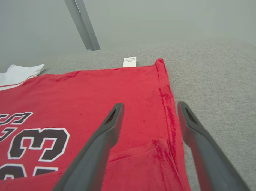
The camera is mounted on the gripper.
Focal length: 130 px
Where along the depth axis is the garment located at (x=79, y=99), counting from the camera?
9.2 in
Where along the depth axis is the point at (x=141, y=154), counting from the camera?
5.9 in
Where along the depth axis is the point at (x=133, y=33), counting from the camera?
25.1 in
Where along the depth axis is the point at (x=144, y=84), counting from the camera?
9.1 in
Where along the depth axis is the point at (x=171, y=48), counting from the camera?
12.7 in
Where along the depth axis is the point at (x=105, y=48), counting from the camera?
27.8 in
